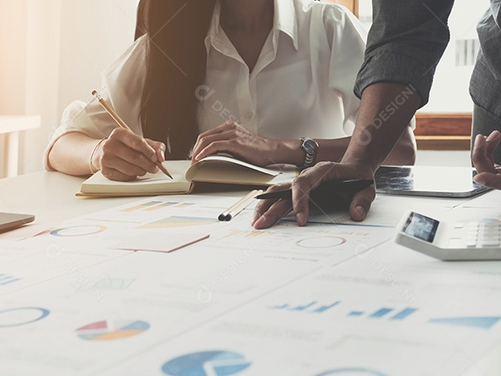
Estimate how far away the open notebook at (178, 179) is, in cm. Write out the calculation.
Edge pixels: (81, 184), (292, 166)
Physical size ~ 34.7 cm
Apparent size = sqrt((292 - 81)**2 + (184 - 166)**2) = 212 px
Focal length ~ 780 px
Depth = focal length * physical size / apparent size = 780 * 34.7 / 212 = 127.7 cm
